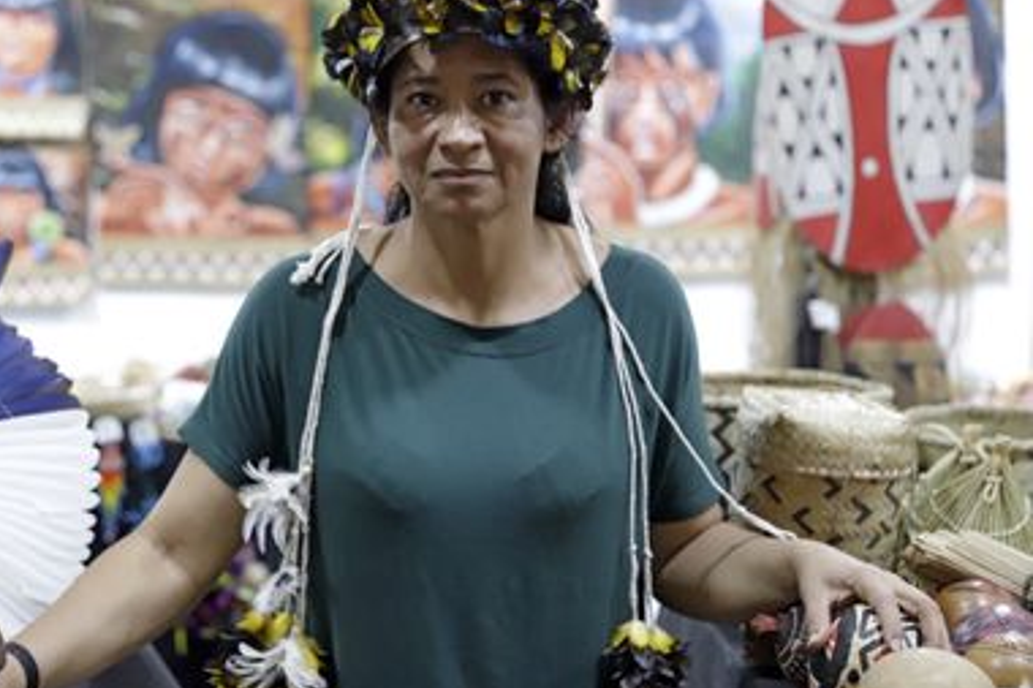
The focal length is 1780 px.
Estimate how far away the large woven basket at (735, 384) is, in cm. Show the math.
Edge pixels: (720, 469), (888, 386)
Real span ≈ 25.1 cm
Span in pixels = √((888 - 720)² + (469 - 386)²) = 187 px
Distance from the camera = focal length × real span / span in pixels = 1780 × 25.1 / 187 = 238.9 cm
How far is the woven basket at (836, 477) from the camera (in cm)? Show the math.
Edge pixels: (739, 469), (918, 469)
Real span ≈ 20.0 cm
Span in pixels = 918 - 739 = 179 px
Distance from the camera = focal length × real span / span in pixels = 1780 × 20.0 / 179 = 198.9 cm
